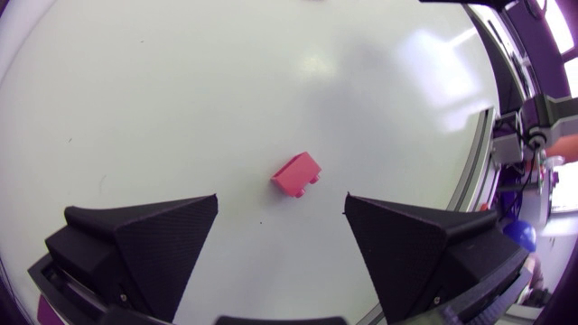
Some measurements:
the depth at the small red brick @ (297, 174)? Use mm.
149 mm
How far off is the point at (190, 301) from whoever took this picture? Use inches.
5.7 in
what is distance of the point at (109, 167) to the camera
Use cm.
15.2 cm
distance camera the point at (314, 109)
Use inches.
7.6 in
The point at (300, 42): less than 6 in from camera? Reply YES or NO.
NO
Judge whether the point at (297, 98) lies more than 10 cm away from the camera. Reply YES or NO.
YES
